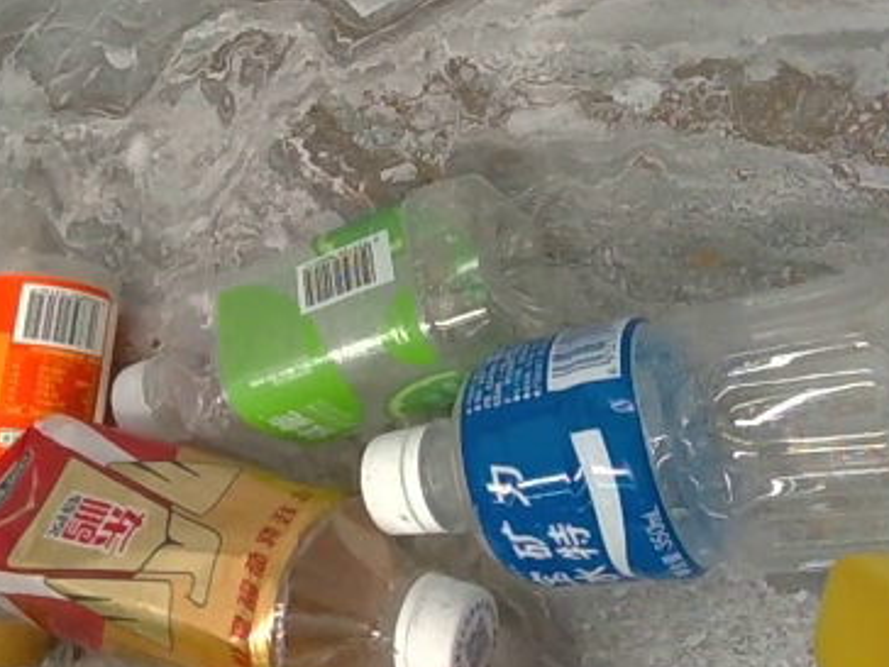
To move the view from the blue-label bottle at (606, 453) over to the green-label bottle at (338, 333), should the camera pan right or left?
left
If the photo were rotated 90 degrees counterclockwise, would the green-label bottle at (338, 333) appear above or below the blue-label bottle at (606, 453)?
below
